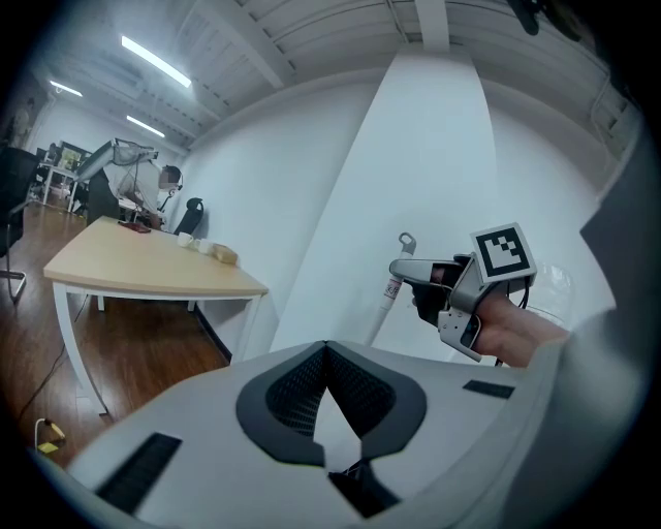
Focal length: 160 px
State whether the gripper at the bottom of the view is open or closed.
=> Open
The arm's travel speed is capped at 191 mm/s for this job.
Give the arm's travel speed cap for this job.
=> 191 mm/s
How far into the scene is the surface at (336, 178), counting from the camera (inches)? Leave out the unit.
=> 33.1
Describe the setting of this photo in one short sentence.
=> It is an indoor office or workspace with white walls and ceiling strip lights.
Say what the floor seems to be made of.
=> Brown wood planks
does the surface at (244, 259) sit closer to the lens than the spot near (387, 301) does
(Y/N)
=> N
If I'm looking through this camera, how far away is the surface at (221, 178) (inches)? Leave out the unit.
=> 60.7
